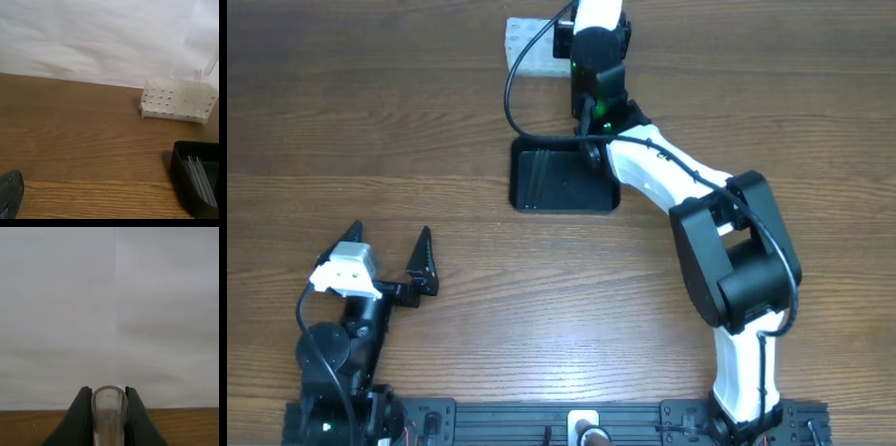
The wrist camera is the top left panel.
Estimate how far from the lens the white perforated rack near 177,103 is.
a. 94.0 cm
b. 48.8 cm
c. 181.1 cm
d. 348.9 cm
b
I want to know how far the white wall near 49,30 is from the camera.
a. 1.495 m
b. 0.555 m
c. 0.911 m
b
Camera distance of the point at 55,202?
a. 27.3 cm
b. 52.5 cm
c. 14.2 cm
a
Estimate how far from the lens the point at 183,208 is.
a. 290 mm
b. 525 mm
a
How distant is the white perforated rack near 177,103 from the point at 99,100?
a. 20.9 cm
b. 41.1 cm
a
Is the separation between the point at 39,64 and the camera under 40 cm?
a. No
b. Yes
a
